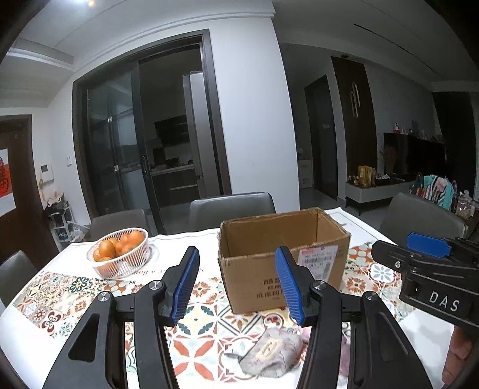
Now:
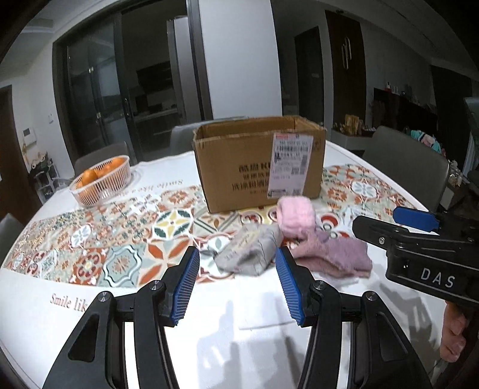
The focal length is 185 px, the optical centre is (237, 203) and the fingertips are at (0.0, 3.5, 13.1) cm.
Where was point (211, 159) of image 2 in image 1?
[237, 274]
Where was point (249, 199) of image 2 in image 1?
[271, 302]
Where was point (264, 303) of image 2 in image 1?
out of view
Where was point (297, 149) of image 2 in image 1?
[321, 259]
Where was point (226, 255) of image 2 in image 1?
[250, 361]
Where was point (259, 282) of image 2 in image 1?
[279, 382]
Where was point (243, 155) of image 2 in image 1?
[268, 271]
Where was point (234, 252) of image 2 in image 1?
[258, 359]
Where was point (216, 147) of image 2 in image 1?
[242, 264]
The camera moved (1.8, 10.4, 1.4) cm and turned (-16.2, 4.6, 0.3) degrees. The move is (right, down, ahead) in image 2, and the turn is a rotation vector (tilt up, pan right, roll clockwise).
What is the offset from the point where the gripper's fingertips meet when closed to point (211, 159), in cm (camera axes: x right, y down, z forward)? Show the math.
Same point in image 1: (237, 274)
Lens distortion: too large to triangulate
Estimated depth ~ 29.1 cm
Right of the camera ~ -4.2 cm
Down from the camera ~ -7.2 cm
From the fingertips = (right, down, depth) - fingertips = (-4.2, -7.2, 29.1) - (0.0, 3.5, 13.1) = (-4.2, -10.7, 16.0) cm
Would the fingertips close on that exact spot? no
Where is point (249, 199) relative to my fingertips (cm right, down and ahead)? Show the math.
Same point in image 1: (271, 302)
Lens distortion: too large to triangulate
Estimated depth ~ 34.7 cm
Right of the camera = (x - centre x) * depth / focal length = (249 - 237) * 34.7 / 185 = 2.3 cm
Down from the camera = (y - centre y) * depth / focal length = (199 - 203) * 34.7 / 185 = -0.8 cm
From the fingertips = (right, down, depth) - fingertips = (2.3, -0.8, 34.7) - (0.0, 3.5, 13.1) = (2.3, -4.3, 21.6) cm
Would the fingertips close on that exact spot? no
